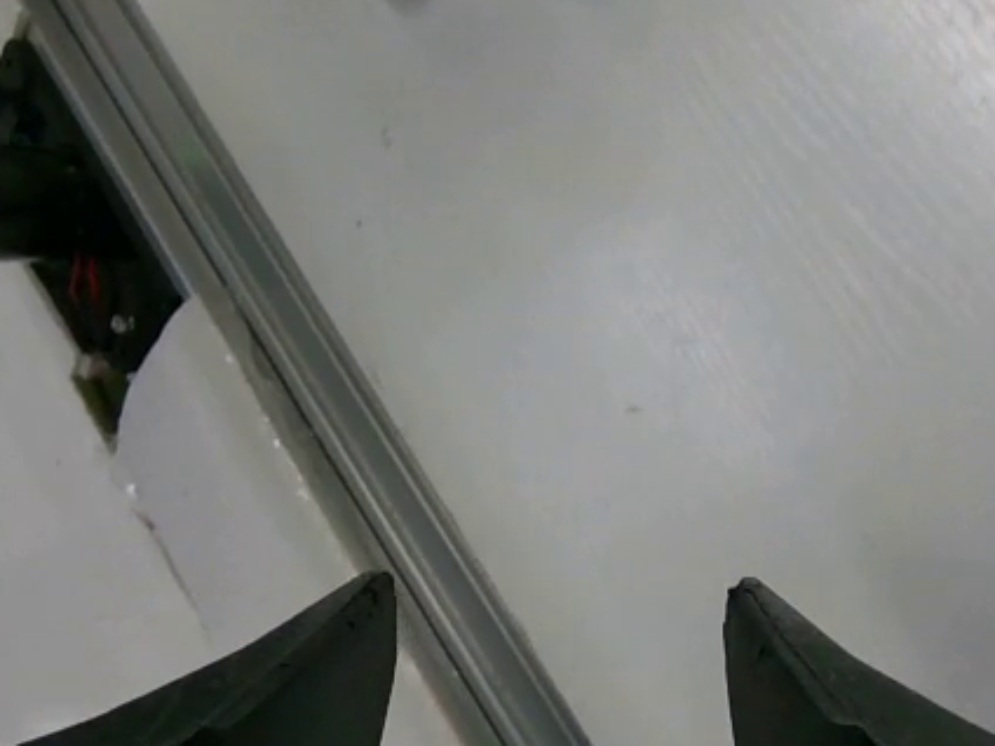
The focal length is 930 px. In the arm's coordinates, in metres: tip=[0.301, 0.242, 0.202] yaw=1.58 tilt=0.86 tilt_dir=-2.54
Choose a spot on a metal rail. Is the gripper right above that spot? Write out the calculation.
Metal rail: at (210, 231)
Where the gripper would land: (881, 446)
Offset right in the image ≈ -0.350 m
Offset up in the image ≈ 0.081 m
Image right, in the arm's axes = (cos(yaw), sin(yaw)) = (cos(1.58), sin(1.58)) = (-0.009, 1.000)
Image up, in the arm's axes = (-sin(yaw), cos(yaw)) = (-1.000, -0.009)
Move = offset right × image right + offset up × image up = -0.350 × (-0.009, 1.000) + 0.081 × (-1.000, -0.009) = (-0.078, -0.351) m
New position = tip + move = (0.301, 0.242) + (-0.078, -0.351) = (0.223, -0.109) m
Distance to move = √((-0.078)² + (-0.351)²) = 0.360 m
Lined up (within 0.02 m)? 0.360 ≥ 0.02, so no
